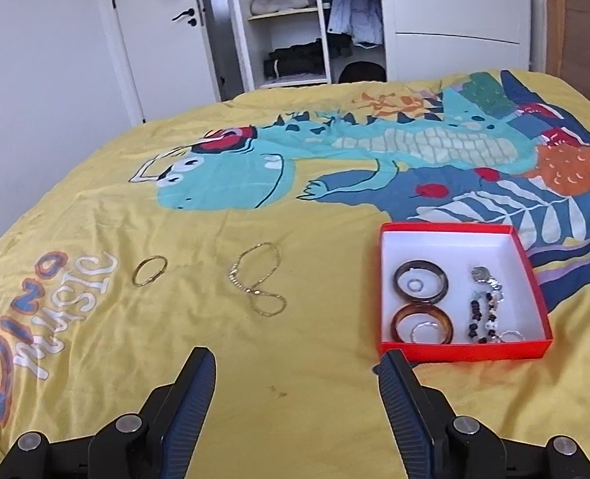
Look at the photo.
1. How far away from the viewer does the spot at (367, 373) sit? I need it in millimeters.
350 mm
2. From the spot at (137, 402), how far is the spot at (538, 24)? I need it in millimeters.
1967 mm
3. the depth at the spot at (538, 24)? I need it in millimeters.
1148 mm
